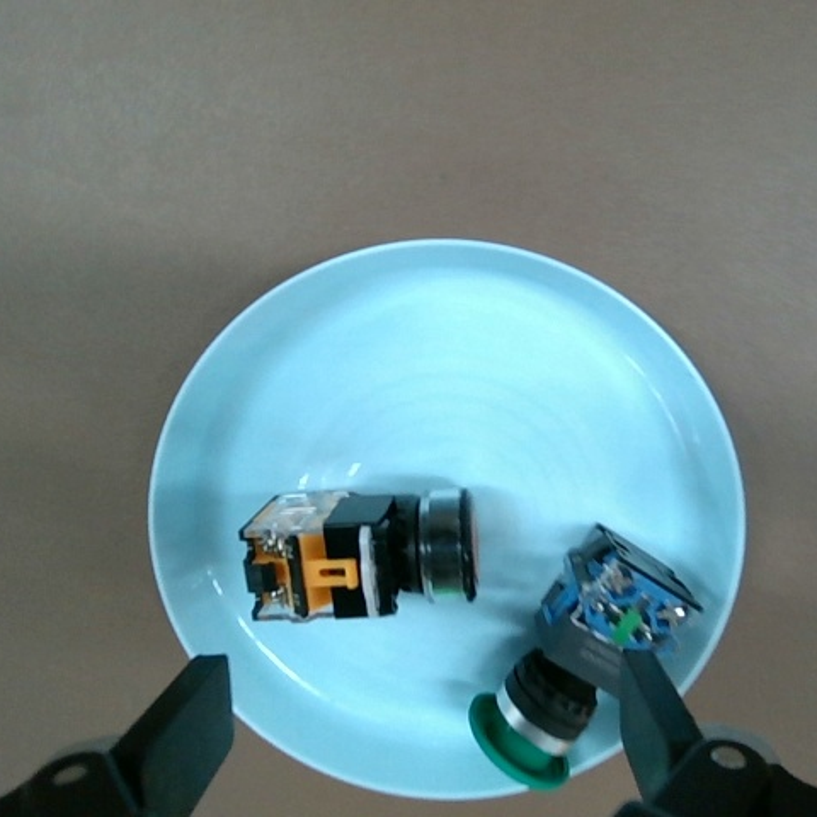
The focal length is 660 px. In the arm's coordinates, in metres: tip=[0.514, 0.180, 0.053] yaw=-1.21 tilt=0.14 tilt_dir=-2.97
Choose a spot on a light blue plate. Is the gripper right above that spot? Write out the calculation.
Light blue plate: pixel (479, 366)
Where the gripper would land: (439, 604)
Error right in the picture: about 0.012 m
Error up in the picture: about 0.066 m
Picture right, in the arm's axes = (cos(yaw), sin(yaw)) = (cos(-1.21), sin(-1.21)) = (0.353, -0.936)
Picture up, in the arm's axes = (-sin(yaw), cos(yaw)) = (0.936, 0.353)
Move = error right * picture right + error up * picture up = 0.012 * (0.353, -0.936) + 0.066 * (0.936, 0.353) = (0.066, 0.012) m
New position = tip + move = (0.514, 0.180) + (0.066, 0.012) = (0.580, 0.192) m
Length of the move = sqrt(0.066^2 + 0.012^2) = 0.067 m
Lined up (within 0.02 m)? 0.067 >= 0.02, so no
